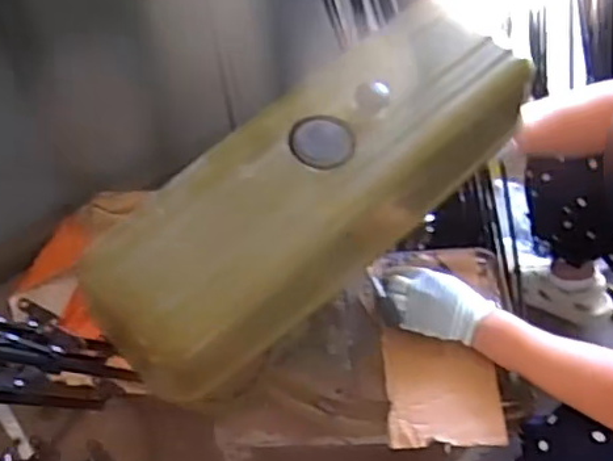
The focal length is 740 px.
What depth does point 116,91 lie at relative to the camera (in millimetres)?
1294

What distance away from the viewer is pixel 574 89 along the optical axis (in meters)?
1.467

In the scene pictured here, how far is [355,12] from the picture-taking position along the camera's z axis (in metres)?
1.189

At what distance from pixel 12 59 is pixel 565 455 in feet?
3.307

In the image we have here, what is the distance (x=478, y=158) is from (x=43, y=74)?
80.1cm

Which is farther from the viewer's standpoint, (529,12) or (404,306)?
(529,12)

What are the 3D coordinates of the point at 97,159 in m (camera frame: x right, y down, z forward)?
(-0.388, -0.131, 1.368)

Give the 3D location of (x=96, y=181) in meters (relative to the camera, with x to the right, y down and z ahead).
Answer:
(-0.400, -0.092, 1.402)

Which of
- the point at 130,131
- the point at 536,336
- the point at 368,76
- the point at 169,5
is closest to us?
the point at 368,76

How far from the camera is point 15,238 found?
1408 mm

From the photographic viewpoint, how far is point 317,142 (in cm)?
63.8

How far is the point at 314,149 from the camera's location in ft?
2.084

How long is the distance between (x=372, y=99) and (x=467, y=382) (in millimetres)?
459

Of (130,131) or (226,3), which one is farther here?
(130,131)

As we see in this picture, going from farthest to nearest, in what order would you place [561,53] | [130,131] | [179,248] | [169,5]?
[561,53]
[130,131]
[169,5]
[179,248]

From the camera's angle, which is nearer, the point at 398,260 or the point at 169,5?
the point at 398,260

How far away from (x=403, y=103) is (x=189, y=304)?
258 millimetres

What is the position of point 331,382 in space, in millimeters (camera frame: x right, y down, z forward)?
(33, 199, 958)

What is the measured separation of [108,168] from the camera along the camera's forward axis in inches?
54.65

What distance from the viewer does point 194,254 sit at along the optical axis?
22.75 inches

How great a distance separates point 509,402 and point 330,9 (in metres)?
0.667

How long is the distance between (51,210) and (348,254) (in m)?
0.919

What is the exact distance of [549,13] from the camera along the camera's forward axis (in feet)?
4.825
